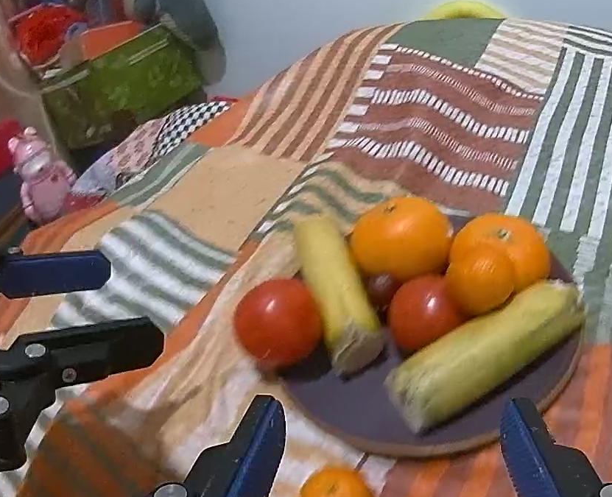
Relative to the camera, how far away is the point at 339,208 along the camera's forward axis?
1.235ft

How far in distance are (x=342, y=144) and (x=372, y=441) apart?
1.010 ft

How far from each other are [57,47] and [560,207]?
1.64m

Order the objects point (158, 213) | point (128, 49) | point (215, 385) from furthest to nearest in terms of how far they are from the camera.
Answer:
point (128, 49) > point (158, 213) > point (215, 385)

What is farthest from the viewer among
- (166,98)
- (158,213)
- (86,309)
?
(166,98)

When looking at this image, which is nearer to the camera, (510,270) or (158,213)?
(510,270)

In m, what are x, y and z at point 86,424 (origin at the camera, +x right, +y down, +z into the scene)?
(-0.146, 0.106, 0.254)

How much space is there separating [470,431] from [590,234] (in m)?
0.21

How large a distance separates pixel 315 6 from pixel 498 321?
134.5 centimetres

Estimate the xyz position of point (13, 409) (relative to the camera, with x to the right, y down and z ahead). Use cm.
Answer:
(-8.0, 3.9, 9.8)

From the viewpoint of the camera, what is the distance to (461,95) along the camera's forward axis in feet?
1.40

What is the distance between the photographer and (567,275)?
0.25 meters

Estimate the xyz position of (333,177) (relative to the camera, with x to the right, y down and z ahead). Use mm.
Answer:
(23, -62, 395)

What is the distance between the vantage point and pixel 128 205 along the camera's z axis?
43.4cm

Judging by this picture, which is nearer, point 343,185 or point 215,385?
point 215,385

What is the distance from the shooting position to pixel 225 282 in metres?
0.36

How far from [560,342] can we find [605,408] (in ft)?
0.15

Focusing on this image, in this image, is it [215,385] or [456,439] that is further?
[215,385]

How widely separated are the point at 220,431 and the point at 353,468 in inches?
3.28

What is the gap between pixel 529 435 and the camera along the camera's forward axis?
86mm

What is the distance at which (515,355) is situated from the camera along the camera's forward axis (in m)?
0.20

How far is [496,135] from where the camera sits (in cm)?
40.2

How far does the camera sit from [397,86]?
17.67 inches
